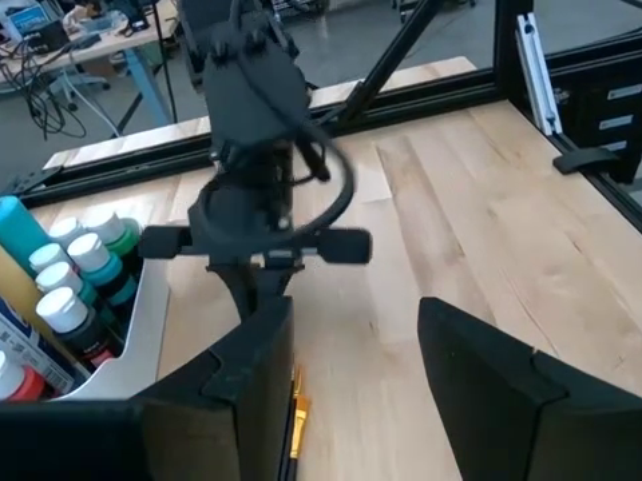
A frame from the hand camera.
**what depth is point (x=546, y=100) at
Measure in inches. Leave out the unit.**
20.6

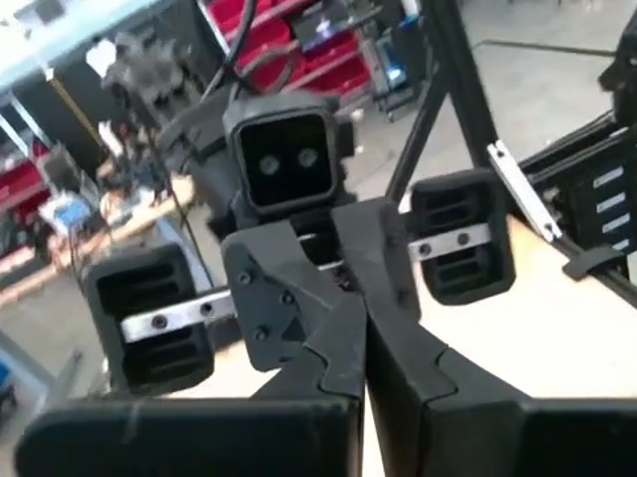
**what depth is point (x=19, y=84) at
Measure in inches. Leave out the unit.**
161.1

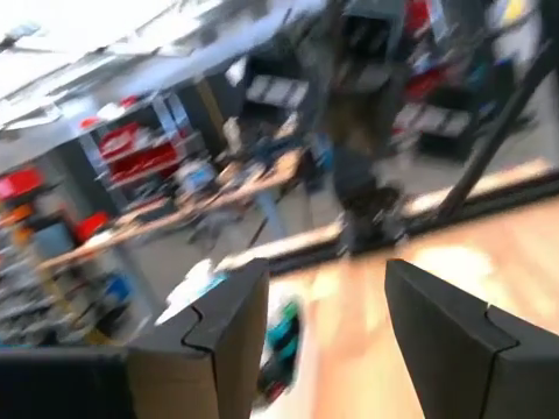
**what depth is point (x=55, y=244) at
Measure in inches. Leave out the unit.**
96.9

